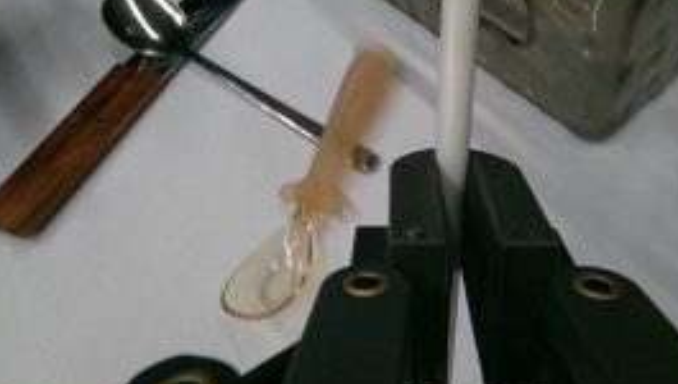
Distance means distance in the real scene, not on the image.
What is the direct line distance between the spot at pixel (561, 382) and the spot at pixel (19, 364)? 227 millimetres
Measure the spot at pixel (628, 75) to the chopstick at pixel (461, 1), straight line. 123 millimetres
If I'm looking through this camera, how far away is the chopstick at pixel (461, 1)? 83 millimetres
